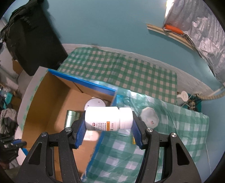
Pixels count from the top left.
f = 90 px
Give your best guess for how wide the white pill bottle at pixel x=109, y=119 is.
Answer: approximately 30 millimetres
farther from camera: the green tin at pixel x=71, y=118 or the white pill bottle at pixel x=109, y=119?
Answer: the green tin
